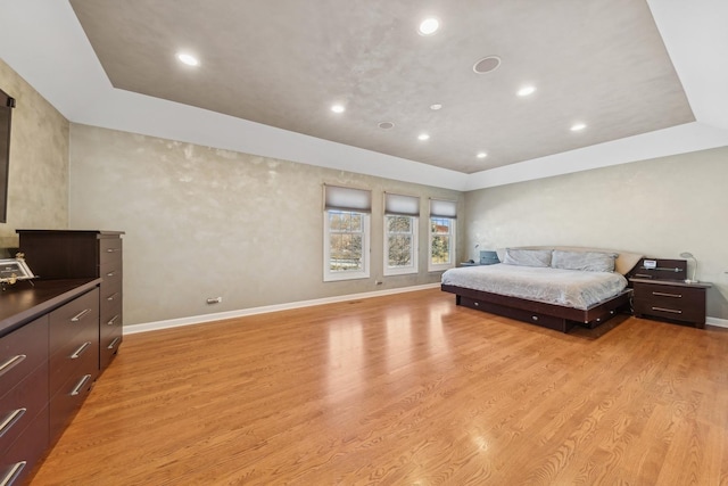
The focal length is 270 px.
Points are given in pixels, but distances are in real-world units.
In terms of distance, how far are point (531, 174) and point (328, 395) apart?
5.79m

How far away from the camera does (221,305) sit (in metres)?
4.01

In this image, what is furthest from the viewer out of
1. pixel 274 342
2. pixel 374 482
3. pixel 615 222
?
pixel 615 222

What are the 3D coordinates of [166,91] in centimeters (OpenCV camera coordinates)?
(-215, -165, 298)

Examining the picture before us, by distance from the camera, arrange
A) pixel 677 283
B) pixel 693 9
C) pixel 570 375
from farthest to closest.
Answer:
pixel 677 283
pixel 570 375
pixel 693 9

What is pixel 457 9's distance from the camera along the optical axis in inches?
74.4

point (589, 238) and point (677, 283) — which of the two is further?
point (589, 238)

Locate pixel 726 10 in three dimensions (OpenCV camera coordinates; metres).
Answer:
(2.26, -1.45, 1.70)

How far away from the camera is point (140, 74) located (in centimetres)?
267

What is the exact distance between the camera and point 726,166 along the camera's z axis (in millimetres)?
3689

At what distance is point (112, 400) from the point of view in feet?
6.60

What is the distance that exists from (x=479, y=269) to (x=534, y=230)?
1899 millimetres

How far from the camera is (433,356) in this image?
277 centimetres

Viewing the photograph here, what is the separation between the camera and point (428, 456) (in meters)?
1.51

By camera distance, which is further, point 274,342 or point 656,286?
point 656,286

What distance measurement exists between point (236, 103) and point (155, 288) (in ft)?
8.41

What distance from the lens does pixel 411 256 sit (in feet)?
20.7

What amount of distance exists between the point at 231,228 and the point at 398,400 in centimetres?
334

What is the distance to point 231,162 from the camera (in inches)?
160

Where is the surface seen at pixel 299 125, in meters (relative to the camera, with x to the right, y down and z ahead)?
(-0.90, -1.65, 3.84)

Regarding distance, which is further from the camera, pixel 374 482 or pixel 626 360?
pixel 626 360

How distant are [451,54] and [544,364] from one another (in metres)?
2.97

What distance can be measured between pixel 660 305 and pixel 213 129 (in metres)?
6.70
